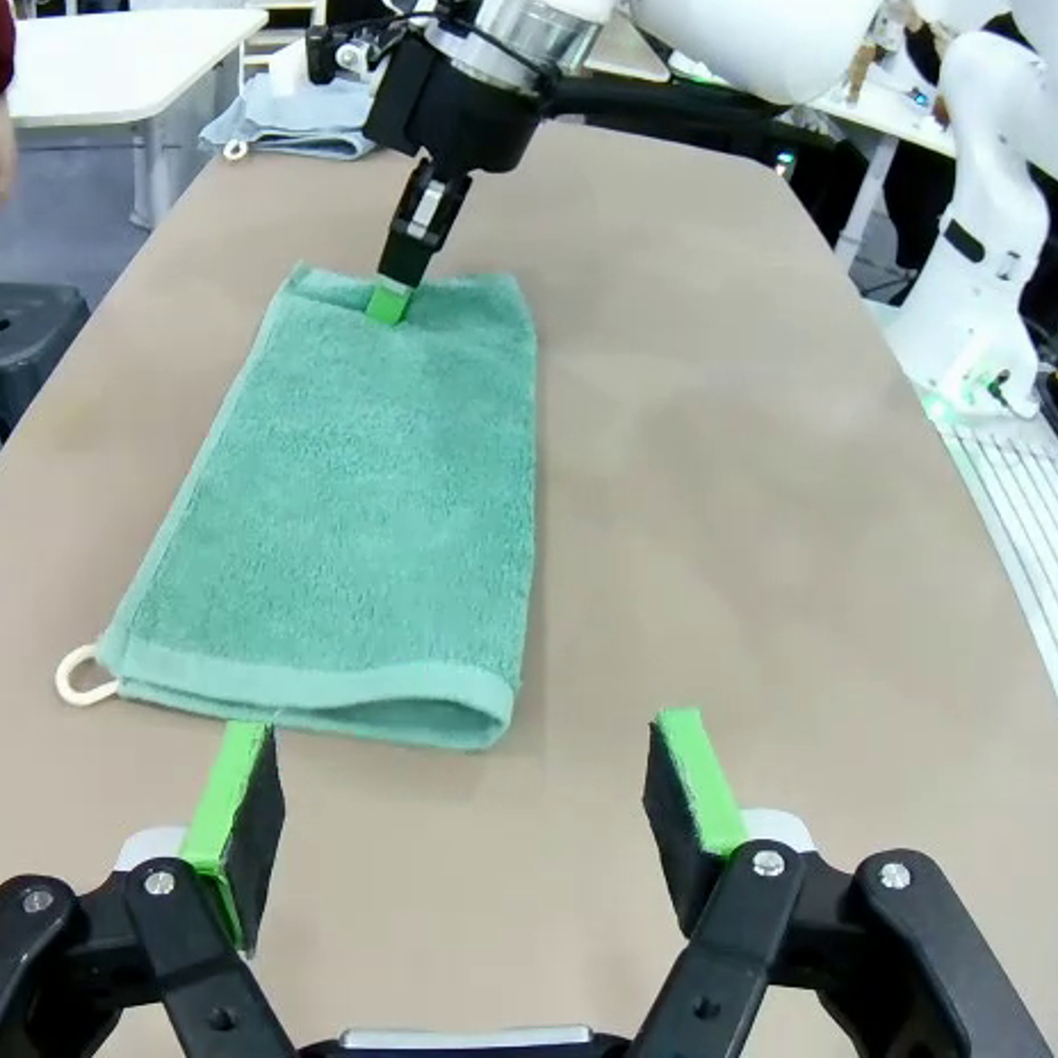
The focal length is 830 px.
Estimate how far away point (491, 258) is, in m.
0.609
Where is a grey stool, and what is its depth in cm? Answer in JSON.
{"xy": [26, 322], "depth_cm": 126.4}
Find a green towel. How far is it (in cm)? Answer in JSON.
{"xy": [336, 573], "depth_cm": 37.9}
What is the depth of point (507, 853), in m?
0.298
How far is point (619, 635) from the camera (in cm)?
37.7
